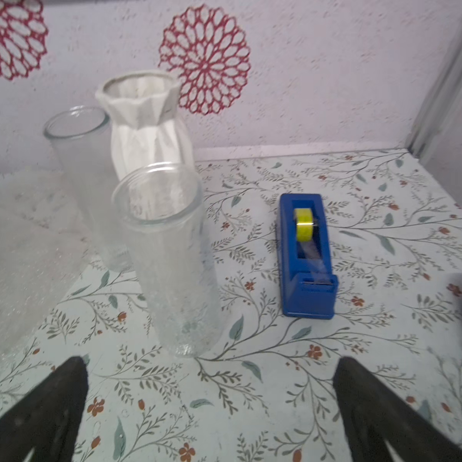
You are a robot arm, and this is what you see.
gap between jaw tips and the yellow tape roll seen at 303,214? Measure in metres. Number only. 0.268
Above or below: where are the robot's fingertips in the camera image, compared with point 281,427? Above
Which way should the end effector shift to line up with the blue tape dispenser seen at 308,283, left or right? right
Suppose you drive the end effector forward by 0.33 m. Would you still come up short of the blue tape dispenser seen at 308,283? No
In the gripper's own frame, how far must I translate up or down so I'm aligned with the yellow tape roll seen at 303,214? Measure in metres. down: 0.045
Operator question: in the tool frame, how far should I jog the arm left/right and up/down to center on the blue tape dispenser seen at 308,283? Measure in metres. right: 0.104, down: 0.090
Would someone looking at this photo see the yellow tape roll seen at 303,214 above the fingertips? Yes
